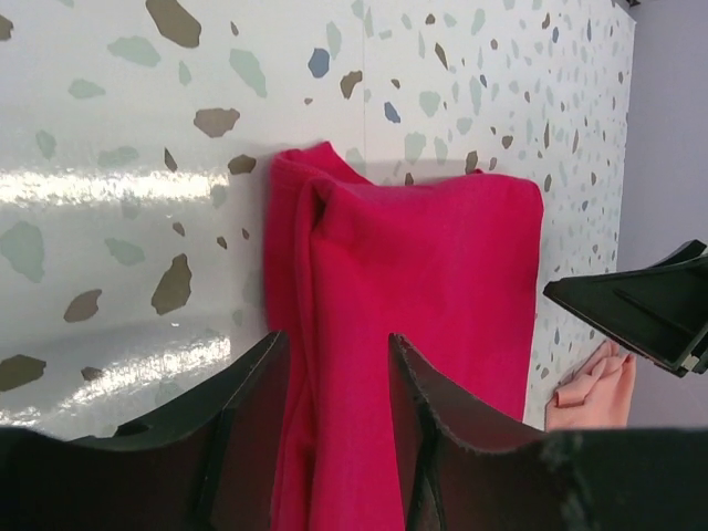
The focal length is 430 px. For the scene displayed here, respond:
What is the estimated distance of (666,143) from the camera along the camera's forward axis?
0.585 m

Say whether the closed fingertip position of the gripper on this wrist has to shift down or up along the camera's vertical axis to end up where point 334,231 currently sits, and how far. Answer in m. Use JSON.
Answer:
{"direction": "up", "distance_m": 0.041}

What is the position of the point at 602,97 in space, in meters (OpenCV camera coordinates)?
(0.283, -0.201, 0.500)

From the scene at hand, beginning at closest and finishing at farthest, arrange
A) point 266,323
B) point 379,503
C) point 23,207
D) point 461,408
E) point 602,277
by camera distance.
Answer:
point 461,408 < point 23,207 < point 266,323 < point 379,503 < point 602,277

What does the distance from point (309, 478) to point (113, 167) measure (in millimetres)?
164

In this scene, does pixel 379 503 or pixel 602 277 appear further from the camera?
pixel 602 277

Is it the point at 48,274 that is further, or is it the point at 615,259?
the point at 615,259

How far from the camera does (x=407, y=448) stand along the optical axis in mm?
90

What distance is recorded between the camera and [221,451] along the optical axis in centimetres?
7.1

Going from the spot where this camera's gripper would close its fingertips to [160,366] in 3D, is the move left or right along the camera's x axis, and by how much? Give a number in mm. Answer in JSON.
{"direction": "left", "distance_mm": 73}

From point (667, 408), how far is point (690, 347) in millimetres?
486

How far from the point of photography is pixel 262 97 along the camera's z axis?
192 millimetres

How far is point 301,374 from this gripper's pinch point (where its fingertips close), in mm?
64

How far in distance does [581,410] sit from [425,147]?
1.190ft

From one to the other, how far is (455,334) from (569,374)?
1.035ft

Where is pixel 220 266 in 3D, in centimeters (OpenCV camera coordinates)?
(-6.1, -0.1, 18.7)

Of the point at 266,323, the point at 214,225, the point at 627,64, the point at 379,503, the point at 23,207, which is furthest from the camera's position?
the point at 627,64

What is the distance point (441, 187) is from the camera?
0.856ft

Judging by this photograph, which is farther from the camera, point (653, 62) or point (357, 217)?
point (653, 62)

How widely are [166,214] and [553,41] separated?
15.28 inches

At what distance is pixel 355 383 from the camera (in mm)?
210

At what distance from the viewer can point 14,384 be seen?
14.0 cm

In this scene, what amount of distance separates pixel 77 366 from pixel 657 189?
698mm

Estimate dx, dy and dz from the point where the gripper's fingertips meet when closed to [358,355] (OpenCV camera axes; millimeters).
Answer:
(7, 18, 61)

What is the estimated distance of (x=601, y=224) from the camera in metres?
0.541

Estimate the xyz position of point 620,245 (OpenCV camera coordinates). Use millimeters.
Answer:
(387, -36, 639)

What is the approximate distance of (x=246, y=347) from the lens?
20.0 cm
